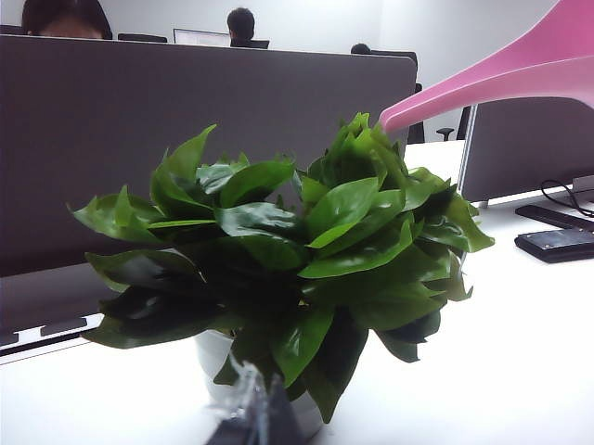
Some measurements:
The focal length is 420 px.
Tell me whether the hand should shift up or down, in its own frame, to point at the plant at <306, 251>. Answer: down
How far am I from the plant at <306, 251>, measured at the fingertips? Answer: 155 millimetres
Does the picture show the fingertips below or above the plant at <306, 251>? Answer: below
